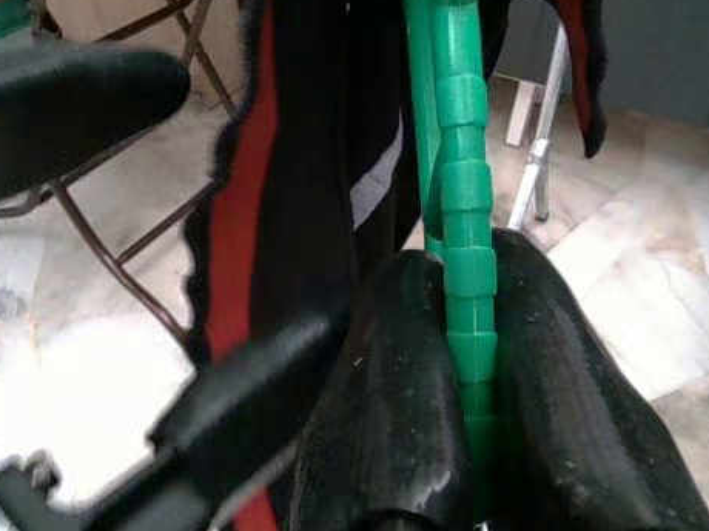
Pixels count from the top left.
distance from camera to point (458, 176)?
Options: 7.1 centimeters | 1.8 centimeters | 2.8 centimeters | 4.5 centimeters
7.1 centimeters
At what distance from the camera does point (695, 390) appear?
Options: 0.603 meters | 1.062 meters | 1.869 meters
1.062 meters
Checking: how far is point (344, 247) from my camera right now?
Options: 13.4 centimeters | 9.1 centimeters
13.4 centimeters
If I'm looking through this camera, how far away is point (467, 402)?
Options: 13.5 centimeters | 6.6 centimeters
6.6 centimeters
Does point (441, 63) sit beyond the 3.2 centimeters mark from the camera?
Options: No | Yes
Yes
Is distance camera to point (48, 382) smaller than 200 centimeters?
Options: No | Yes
Yes
